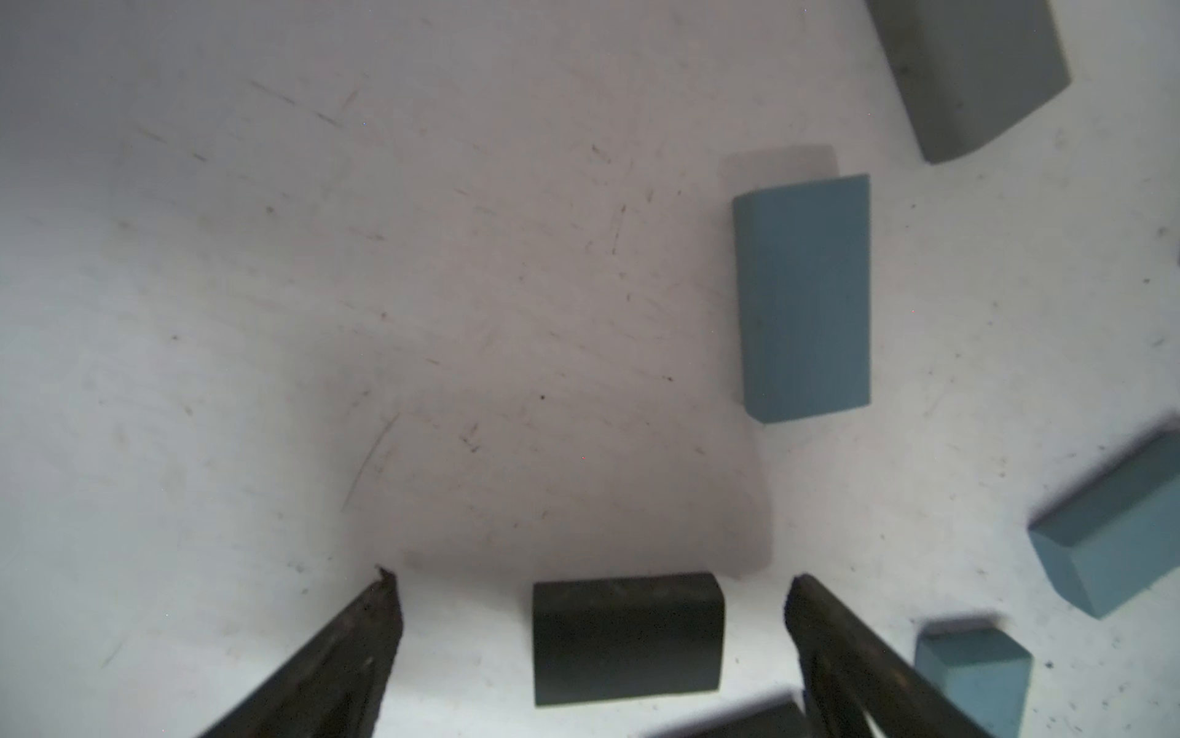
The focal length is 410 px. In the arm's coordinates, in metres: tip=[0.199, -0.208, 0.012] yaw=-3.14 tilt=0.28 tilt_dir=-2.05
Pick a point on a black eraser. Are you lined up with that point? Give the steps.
Black eraser: at (629, 639)
Where the gripper would land: (587, 595)
Offset right in the image ≈ 0.008 m
Offset up in the image ≈ -0.008 m
Image right, in the arm's axes = (cos(yaw), sin(yaw)) = (cos(-3.14), sin(-3.14)) = (-1.000, -0.002)
Image up, in the arm's axes = (-sin(yaw), cos(yaw)) = (0.002, -1.000)
Move = offset right × image right + offset up × image up = 0.008 × (-1.000, -0.002) + (-0.008) × (0.002, -1.000) = (-0.008, 0.008) m
Target = tip + move = (0.199, -0.208) + (-0.008, 0.008) = (0.191, -0.200) m
Length of the move = √((-0.008)² + 0.008²) = 0.011 m
Lined up (within 0.02 m)? 0.011 < 0.02, so yes
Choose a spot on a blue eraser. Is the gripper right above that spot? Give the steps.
Blue eraser: at (800, 298)
Where the gripper would land: (587, 595)
Offset right in the image ≈ 0.042 m
Offset up in the image ≈ 0.063 m
Image right, in the arm's axes = (cos(yaw), sin(yaw)) = (cos(-3.14), sin(-3.14)) = (-1.000, -0.002)
Image up, in the arm's axes = (-sin(yaw), cos(yaw)) = (0.002, -1.000)
Move = offset right × image right + offset up × image up = 0.042 × (-1.000, -0.002) + 0.063 × (0.002, -1.000) = (-0.042, -0.063) m
Target = tip + move = (0.199, -0.208) + (-0.042, -0.063) = (0.157, -0.271) m
Length of the move = √((-0.042)² + (-0.063)²) = 0.076 m
Lined up (within 0.02 m)? 0.076 ≥ 0.02, so no
